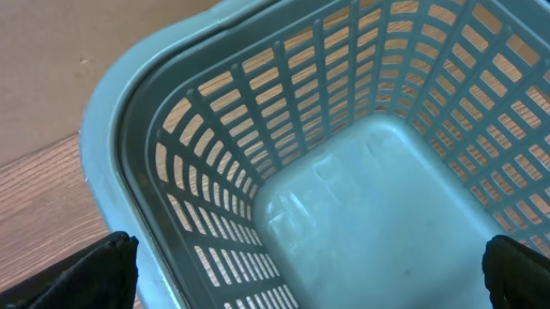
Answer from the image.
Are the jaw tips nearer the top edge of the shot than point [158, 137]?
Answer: No.
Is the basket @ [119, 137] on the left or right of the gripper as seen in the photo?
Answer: Left, no doubt.
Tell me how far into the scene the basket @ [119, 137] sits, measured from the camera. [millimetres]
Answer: Looks like 184 mm.
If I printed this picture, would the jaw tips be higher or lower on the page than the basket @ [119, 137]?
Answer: In the picture, the jaw tips appear lower than the basket @ [119, 137].
